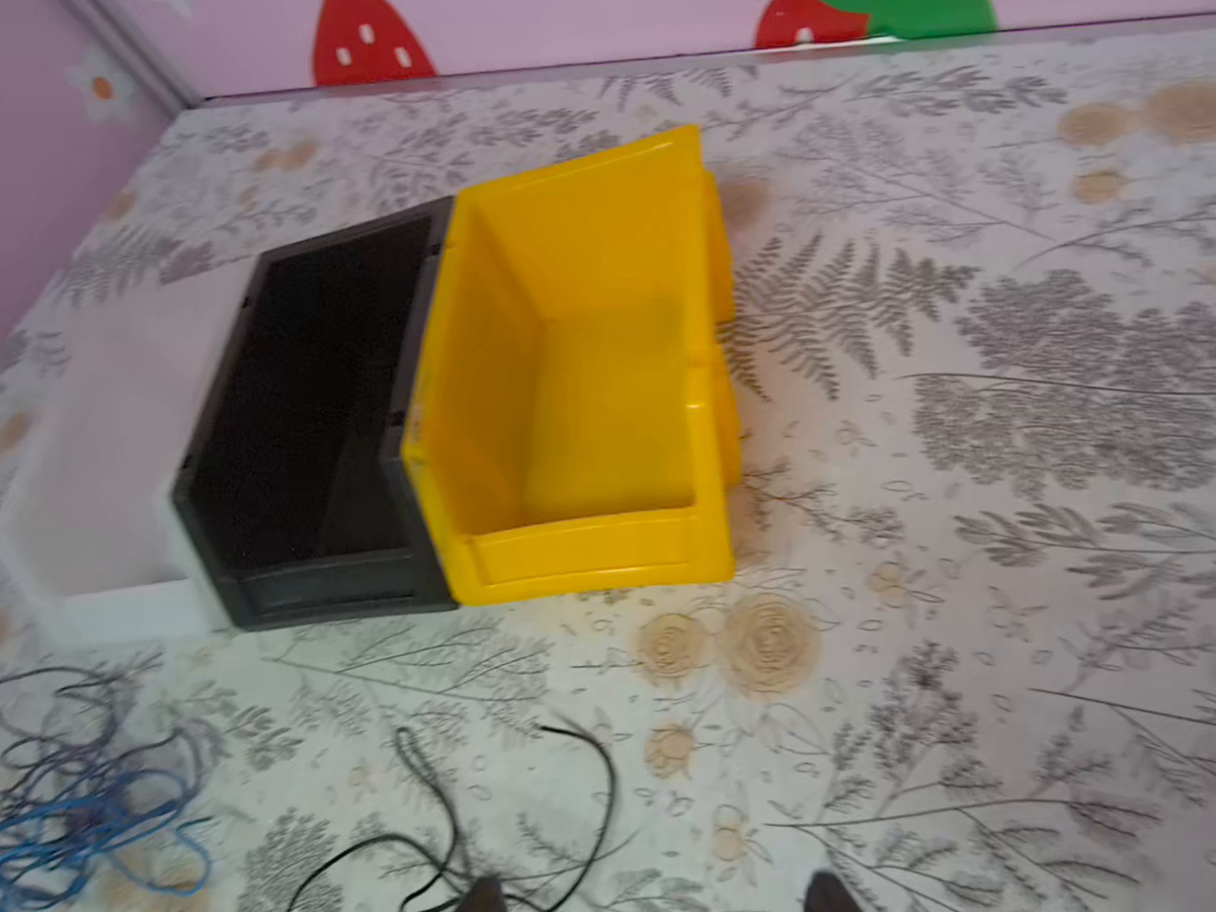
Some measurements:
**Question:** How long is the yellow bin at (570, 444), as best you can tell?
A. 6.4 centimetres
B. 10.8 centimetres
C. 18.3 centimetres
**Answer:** C. 18.3 centimetres

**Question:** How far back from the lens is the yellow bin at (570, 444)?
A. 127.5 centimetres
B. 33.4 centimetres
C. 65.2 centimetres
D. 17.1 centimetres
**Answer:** B. 33.4 centimetres

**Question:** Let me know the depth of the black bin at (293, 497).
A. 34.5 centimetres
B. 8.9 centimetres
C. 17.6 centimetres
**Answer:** A. 34.5 centimetres

